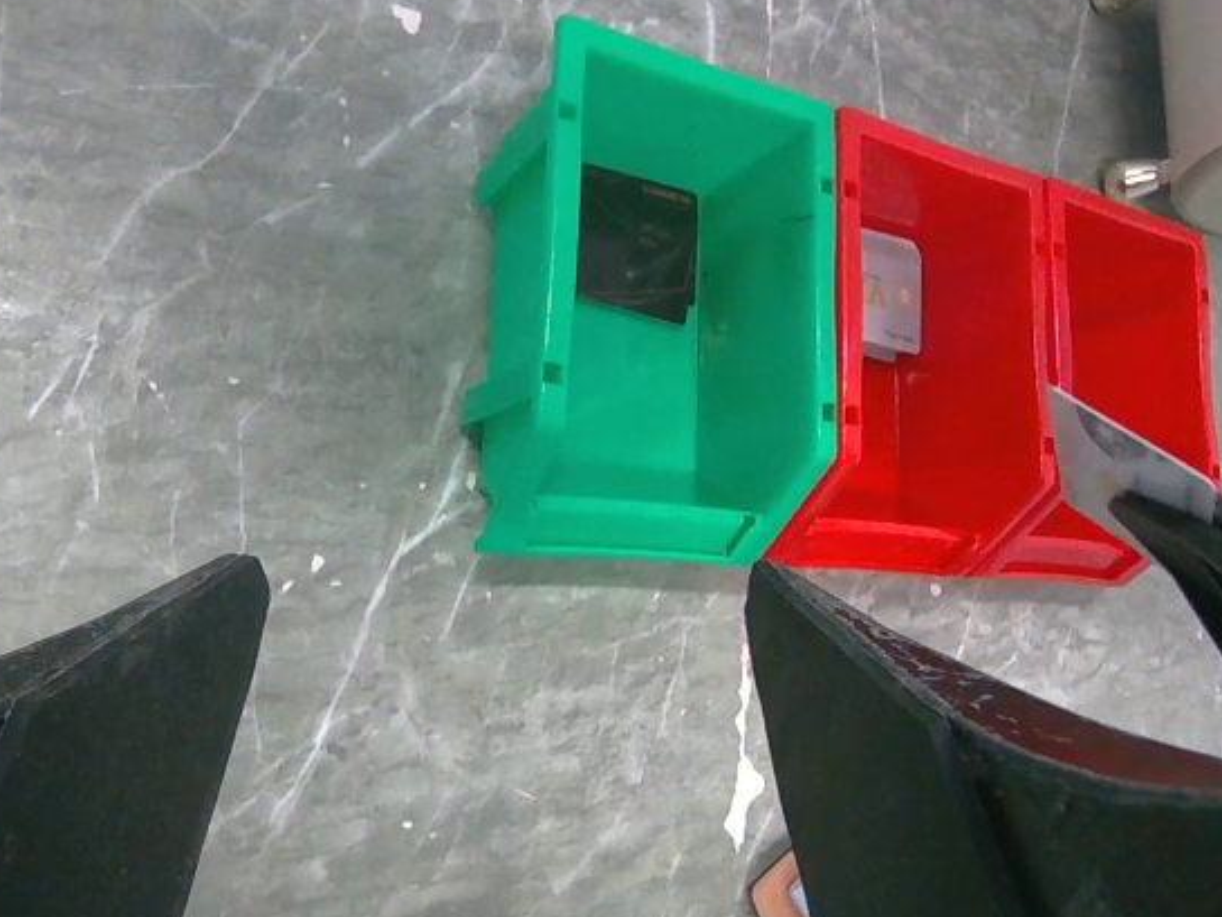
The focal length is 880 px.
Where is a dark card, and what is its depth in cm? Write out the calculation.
Location: (635, 243)
Edge pixels: (634, 313), (640, 181)
Size in the image = √((640 − 634)² + (313 − 181)²) = 132 px
True size ≈ 5.9 cm
Distance = focal length × true size ÷ size in the image = 880 × 5.9 ÷ 132 = 39.3 cm
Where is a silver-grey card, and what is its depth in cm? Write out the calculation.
Location: (893, 294)
Edge pixels: (891, 236), (891, 359)
Size in the image = 359 − 236 = 123 px
True size ≈ 6.0 cm
Distance = focal length × true size ÷ size in the image = 880 × 6.0 ÷ 123 = 42.9 cm
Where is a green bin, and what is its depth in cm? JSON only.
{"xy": [619, 530], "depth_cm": 32.7}
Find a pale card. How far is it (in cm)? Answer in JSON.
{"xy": [1113, 445], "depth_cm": 26.7}
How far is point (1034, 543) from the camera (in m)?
0.41
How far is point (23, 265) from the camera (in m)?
0.29
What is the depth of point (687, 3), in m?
0.41
